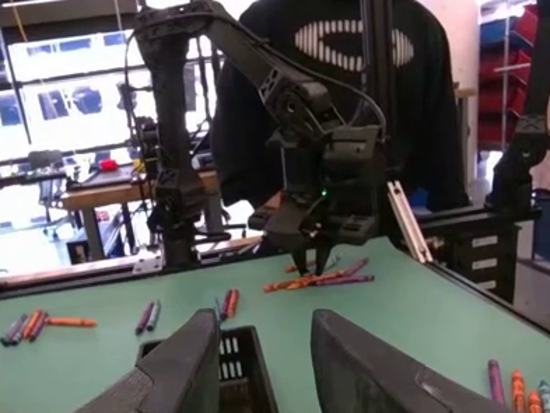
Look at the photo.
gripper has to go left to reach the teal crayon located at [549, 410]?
no
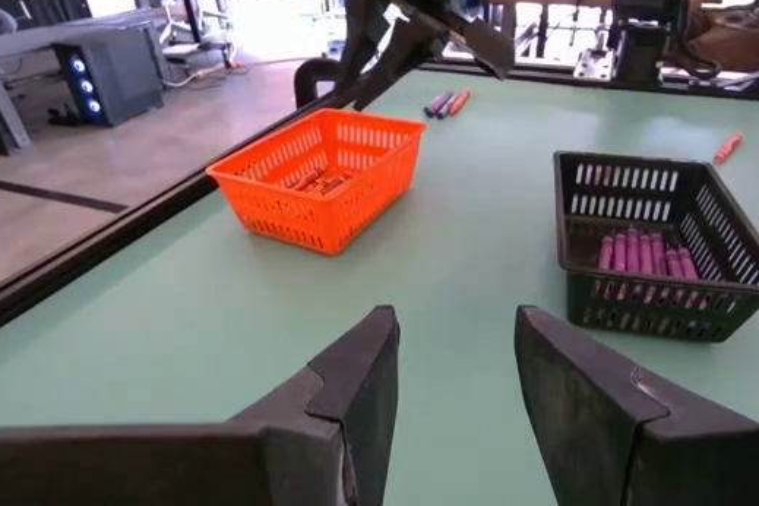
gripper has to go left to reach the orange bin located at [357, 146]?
yes
